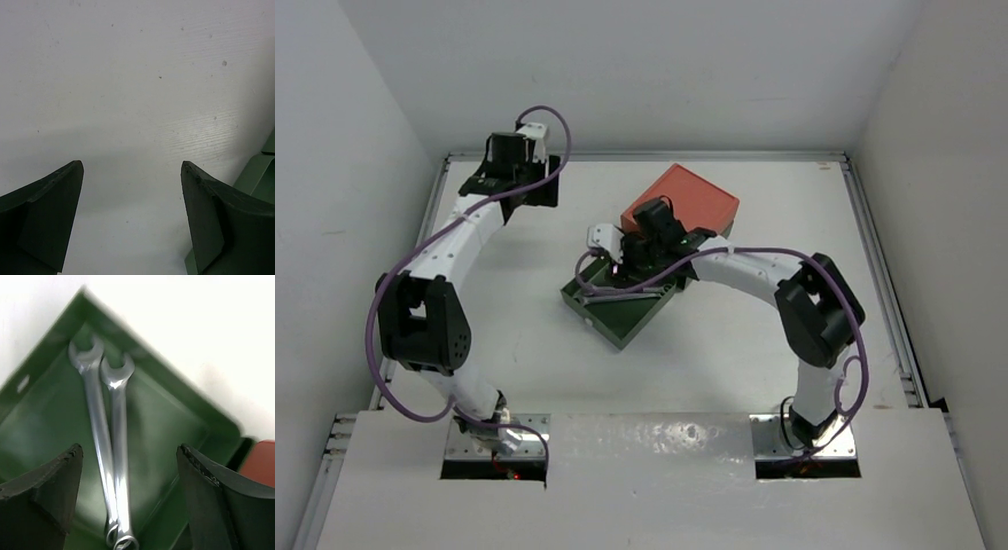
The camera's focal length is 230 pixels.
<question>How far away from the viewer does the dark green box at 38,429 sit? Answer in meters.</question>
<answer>0.232 m.</answer>
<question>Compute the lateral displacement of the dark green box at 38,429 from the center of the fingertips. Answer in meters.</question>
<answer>Left by 0.095 m.</answer>
